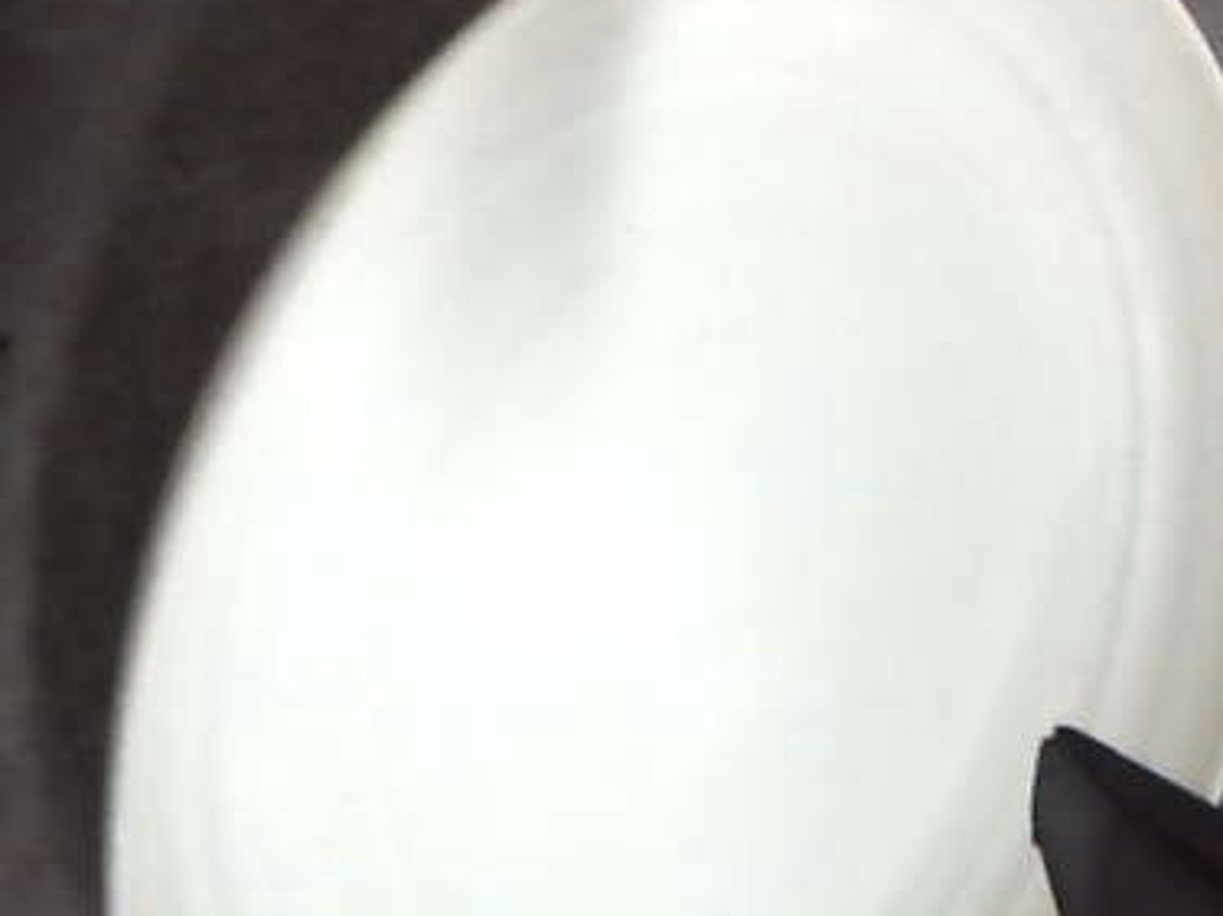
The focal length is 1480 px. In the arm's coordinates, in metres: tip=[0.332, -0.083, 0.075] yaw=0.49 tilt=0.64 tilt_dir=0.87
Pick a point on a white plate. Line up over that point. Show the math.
White plate: pixel (732, 523)
Going straight down, the gripper lands at: (257, 646)
Gap right in the image ≈ 0.075 m
Gap up in the image ≈ 0.003 m
Image right, in the arm's axes = (cos(yaw), sin(yaw)) = (cos(0.49), sin(0.49)) = (0.882, 0.471)
Image up, in the arm's axes = (-sin(yaw), cos(yaw)) = (-0.471, 0.882)
Move = gap right · image right + gap up · image up = 0.075 · (0.882, 0.471) + 0.003 · (-0.471, 0.882) = (0.065, 0.038) m
Target = tip + move = (0.332, -0.083) + (0.065, 0.038) = (0.397, -0.045) m
Distance to move = √(0.065² + 0.038²) = 0.075 m
Lined up before moving (within 0.02 m)? 0.075 ≥ 0.02, so no
